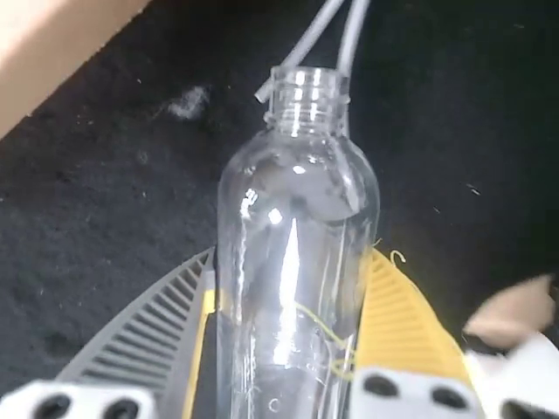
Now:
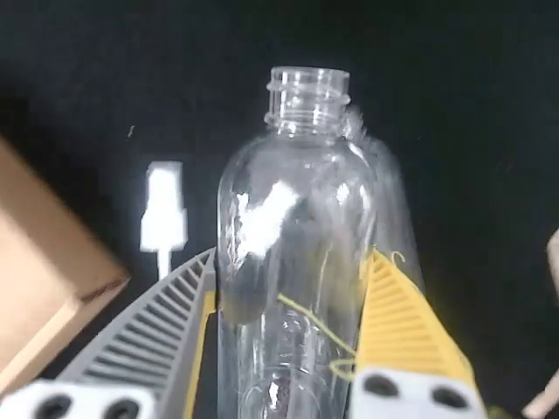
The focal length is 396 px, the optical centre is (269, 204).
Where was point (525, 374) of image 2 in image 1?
out of view
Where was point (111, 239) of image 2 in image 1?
out of view
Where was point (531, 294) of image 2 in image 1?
out of view
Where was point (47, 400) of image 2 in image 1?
on the gripper
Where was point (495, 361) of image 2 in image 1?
out of view
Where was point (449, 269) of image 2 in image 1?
out of view
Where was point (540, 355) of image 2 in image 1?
out of view
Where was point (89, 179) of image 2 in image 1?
out of view
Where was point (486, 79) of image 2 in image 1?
out of view
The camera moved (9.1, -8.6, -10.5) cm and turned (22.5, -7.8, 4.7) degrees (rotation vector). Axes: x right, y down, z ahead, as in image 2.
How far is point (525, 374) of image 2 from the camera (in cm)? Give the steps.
In image 1: out of view, so can't triangulate
Depth ~ 21.0 cm
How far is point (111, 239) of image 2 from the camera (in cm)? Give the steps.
In image 1: out of view, so can't triangulate
Depth ~ 24.2 cm
